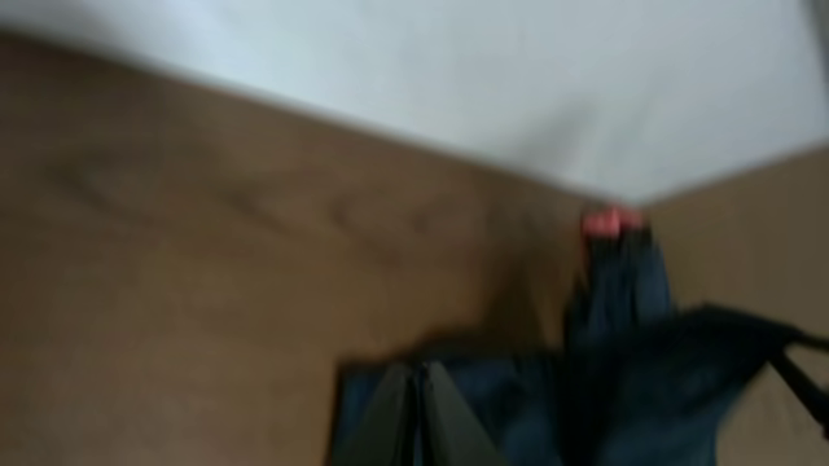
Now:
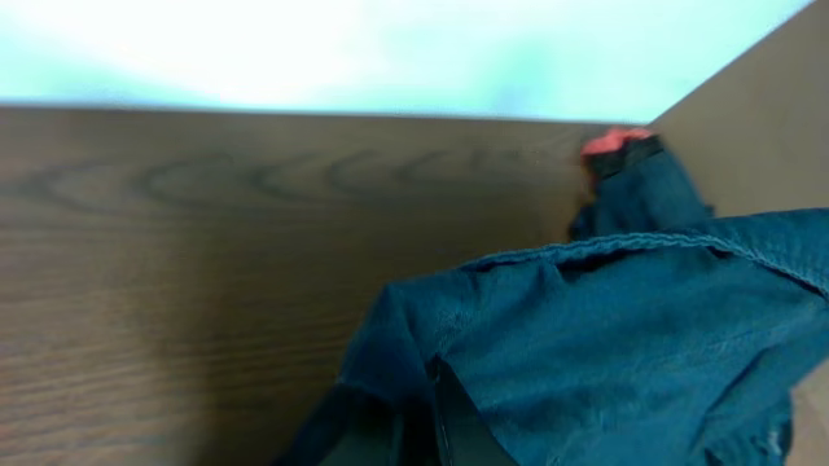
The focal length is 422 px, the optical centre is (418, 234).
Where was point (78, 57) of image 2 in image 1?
out of view
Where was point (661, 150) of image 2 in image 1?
[651, 243]
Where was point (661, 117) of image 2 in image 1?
[651, 206]
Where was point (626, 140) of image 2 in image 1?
[626, 226]
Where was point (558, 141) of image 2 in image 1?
[564, 210]
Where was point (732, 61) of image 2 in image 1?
[733, 175]
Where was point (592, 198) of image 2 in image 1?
[585, 281]
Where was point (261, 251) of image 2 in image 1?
[224, 303]
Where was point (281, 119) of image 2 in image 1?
[286, 114]
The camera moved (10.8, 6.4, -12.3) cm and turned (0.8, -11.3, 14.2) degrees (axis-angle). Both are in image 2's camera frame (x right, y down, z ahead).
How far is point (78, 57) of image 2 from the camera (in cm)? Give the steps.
Same point in image 1: out of view, so can't triangulate
Depth ≈ 40.0 cm
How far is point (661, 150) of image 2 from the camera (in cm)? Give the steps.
Same point in image 1: (651, 243)
Lens distortion: small
Corrected for the turn = (651, 243) rotated by (-0.8, 11.3, -14.2) degrees = (768, 174)
Shift in x = 768 − 661 = 107 px
Pixels from centre = 768 − 418 = 350 px
Depth = (focal length × move right − pixels from centre × move ahead) ÷ shift = (422 × 10.8 − 350 × (-12.3)) ÷ 107 = (4557.6 − (-4305)) ÷ 107 = 8862.6 ÷ 107 = 82.8 cm
